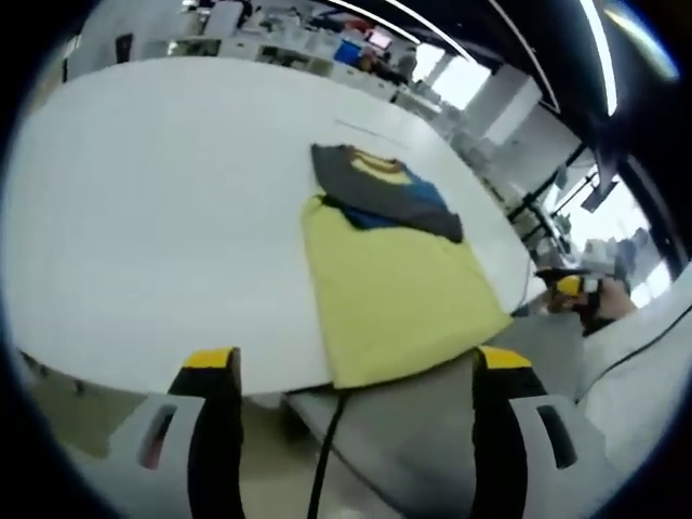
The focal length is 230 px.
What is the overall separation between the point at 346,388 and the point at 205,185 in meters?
0.286

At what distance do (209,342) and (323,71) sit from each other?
273.5 centimetres

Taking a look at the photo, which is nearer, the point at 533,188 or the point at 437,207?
the point at 437,207

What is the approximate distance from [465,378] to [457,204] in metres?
0.459

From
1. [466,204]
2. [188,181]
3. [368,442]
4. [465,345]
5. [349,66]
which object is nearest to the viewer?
[368,442]

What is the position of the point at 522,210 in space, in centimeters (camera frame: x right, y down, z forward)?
(83.5, -21.7, 90.4)

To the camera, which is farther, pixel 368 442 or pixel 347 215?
pixel 347 215

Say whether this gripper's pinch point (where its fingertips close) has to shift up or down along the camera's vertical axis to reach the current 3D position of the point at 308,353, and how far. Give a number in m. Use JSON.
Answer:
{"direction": "down", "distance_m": 0.039}

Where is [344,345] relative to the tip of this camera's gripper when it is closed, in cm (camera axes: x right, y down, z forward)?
(-0.8, 3.8, 8.6)

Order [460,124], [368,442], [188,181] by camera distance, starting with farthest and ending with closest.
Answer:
1. [460,124]
2. [188,181]
3. [368,442]

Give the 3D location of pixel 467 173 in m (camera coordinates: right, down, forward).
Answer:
(0.497, -0.354, 0.881)

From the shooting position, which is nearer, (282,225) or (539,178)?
(282,225)

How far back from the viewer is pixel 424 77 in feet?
17.098

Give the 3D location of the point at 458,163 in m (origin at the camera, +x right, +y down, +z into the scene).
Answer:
(0.472, -0.409, 0.910)

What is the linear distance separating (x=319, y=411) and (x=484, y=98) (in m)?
5.067

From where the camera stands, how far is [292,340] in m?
0.192

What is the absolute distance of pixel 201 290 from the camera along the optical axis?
17.5 centimetres

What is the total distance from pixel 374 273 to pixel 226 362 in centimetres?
21.7

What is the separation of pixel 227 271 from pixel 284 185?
0.158 m

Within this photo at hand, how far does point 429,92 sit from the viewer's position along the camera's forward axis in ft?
11.481

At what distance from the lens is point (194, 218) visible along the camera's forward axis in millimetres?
208

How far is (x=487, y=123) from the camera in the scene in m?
3.230

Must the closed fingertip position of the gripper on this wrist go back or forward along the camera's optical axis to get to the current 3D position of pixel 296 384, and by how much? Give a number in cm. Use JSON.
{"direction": "forward", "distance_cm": 4.5}

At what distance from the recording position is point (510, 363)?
7.7 cm

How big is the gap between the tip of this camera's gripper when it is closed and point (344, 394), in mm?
98

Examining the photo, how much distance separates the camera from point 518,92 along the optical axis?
2515 mm

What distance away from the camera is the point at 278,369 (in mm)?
170
